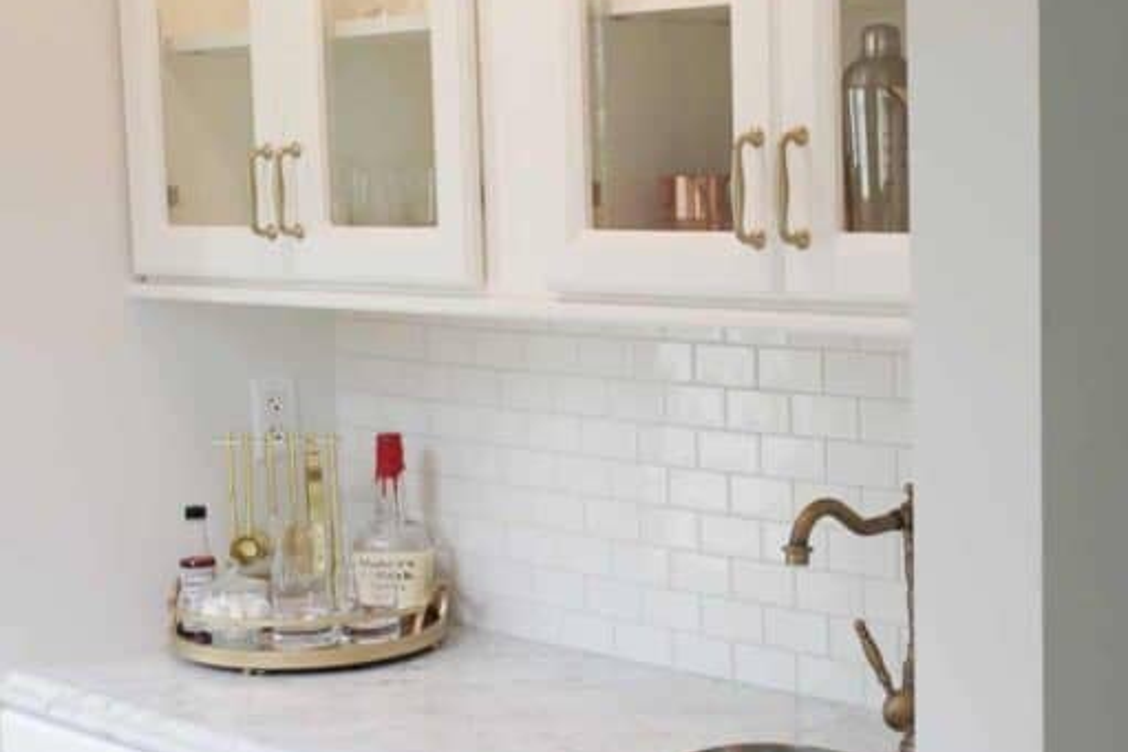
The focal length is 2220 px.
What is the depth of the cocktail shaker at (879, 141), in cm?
211.1
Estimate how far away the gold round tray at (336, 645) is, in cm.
285.4
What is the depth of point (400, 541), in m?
2.975
